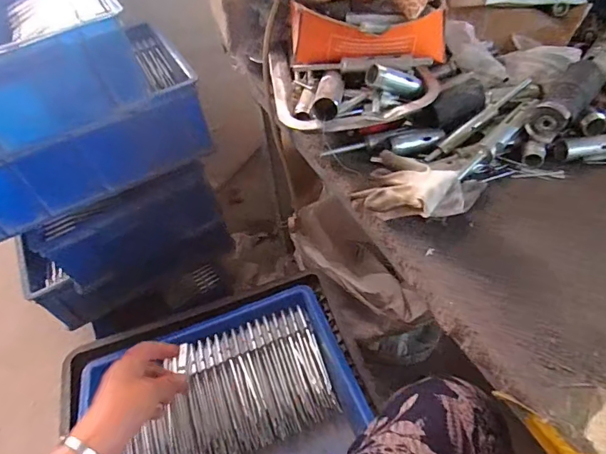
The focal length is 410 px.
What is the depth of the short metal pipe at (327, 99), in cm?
46.8
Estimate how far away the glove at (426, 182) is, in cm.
41.4
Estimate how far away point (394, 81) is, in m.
0.458
